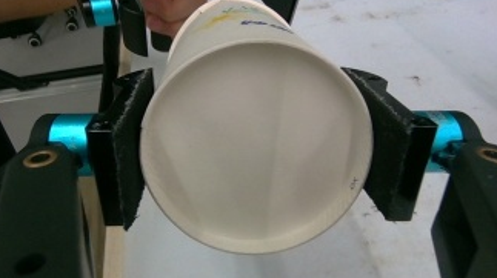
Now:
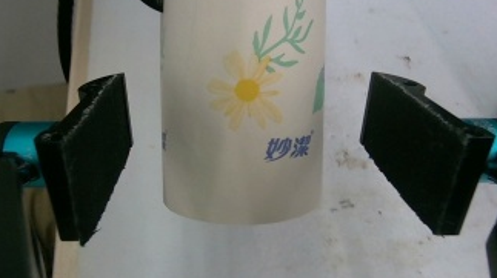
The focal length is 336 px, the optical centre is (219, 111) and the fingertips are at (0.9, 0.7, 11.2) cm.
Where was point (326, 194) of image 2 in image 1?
[357, 200]
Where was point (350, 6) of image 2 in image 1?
[353, 45]
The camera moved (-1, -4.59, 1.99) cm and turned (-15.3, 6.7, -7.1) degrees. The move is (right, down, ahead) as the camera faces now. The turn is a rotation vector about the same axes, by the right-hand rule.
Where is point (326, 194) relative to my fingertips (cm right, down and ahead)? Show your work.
Match in image 1: (357, 200)
Lens distortion: small
With the camera's turn undone = (357, 200) rotated by (15.3, -6.7, 7.1) degrees = (303, 120)
Disparity in y = 120 - 194 = -74 px
Pixels from centre = 120 - 111 = 9 px
Depth = (focal length × move down - pixels from centre × move ahead) / disparity = (336 × (-4.59) - 9 × 1.99) / (-74) = (-1542.24 - 17.91) / (-74) = -1560.15 / (-74) = 21.1 cm
Right of the camera = (x - centre x) × depth / focal length = (326 - 219) × 21.1 / 336 = 6.7 cm
Down from the camera = (y - centre y) × depth / focal length = (194 - 111) × 21.1 / 336 = 5.2 cm
From the fingertips = (right, down, depth) - fingertips = (6.7, 5.2, 21.1) - (0.9, 0.7, 11.2) = (5.8, 4.5, 9.9) cm
Between the fingers? no
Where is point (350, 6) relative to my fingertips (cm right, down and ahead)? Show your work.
Match in image 1: (353, 45)
Lens distortion: small
With the camera's turn undone = (353, 45) rotated by (15.3, -6.7, 7.1) degrees = (332, -34)
Disparity in y = -34 - 6 = -40 px
Pixels from centre = -34 - 111 = -145 px
Depth = (focal length × move down - pixels from centre × move ahead) / disparity = (336 × (-4.59) - (-145) × 1.99) / (-40) = (-1542.24 - (-288.55)) / (-40) = -1253.69 / (-40) = 31.3 cm
Right of the camera = (x - centre x) × depth / focal length = (350 - 219) × 31.3 / 336 = 12.2 cm
Down from the camera = (y - centre y) × depth / focal length = (6 - 111) × 31.3 / 336 = -9.8 cm
From the fingertips = (right, down, depth) - fingertips = (12.2, -9.8, 31.3) - (0.9, 0.7, 11.2) = (11.3, -10.5, 20.1) cm
Between the fingers? no
